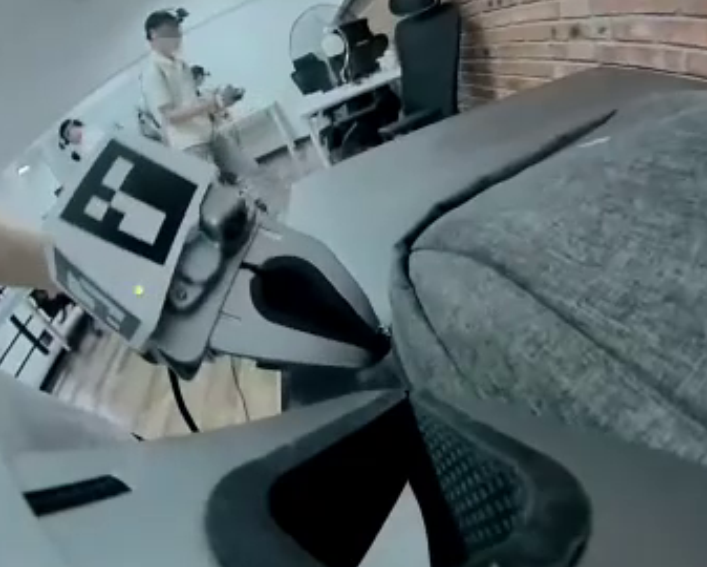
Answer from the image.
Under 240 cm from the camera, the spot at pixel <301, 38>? nope
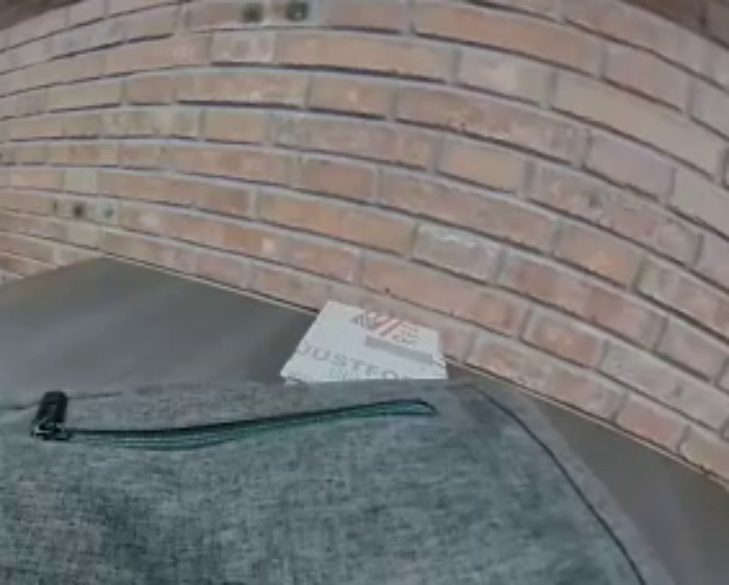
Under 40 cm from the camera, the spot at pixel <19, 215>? nope
